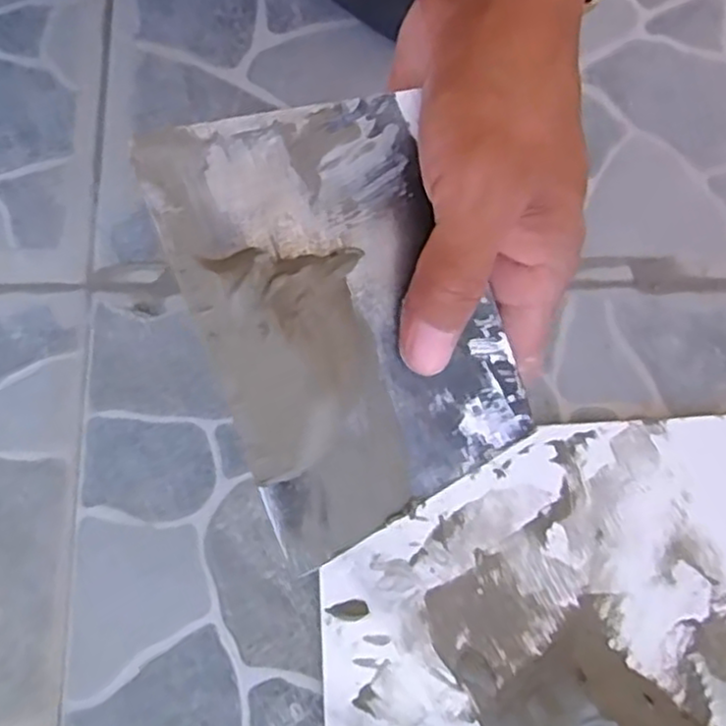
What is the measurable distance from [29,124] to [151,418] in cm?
19.0

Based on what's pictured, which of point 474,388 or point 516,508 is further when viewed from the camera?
point 516,508

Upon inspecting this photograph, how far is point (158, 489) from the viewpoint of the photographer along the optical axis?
381 mm

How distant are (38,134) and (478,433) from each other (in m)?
0.321

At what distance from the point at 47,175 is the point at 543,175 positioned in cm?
31.2

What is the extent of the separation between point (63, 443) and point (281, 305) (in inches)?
8.95

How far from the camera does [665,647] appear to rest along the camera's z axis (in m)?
0.364

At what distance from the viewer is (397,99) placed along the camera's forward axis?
0.226m

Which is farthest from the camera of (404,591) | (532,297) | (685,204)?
(685,204)

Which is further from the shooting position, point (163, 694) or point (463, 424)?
point (163, 694)

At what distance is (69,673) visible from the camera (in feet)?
1.207

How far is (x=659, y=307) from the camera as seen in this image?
39.6 cm

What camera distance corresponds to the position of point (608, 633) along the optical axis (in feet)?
1.195

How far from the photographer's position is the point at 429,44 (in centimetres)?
23.0

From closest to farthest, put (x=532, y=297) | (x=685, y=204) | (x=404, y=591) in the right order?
(x=532, y=297), (x=404, y=591), (x=685, y=204)

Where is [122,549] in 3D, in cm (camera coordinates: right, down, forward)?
(-12.4, 9.5, 37.7)

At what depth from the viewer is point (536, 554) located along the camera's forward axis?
1.216 ft

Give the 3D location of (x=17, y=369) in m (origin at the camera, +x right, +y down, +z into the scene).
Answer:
(-0.188, 0.003, 0.391)

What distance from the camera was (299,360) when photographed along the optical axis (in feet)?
0.688

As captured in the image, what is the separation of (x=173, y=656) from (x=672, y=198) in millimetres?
361

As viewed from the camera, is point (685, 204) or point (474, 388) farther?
point (685, 204)

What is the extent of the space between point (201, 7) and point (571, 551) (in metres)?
0.371

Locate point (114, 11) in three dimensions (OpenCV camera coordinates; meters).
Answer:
(-0.150, -0.212, 0.423)
